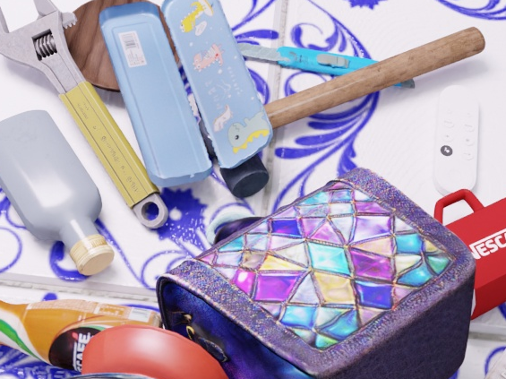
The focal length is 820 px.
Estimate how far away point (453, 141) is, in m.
0.840
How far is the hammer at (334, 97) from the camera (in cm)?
83.0
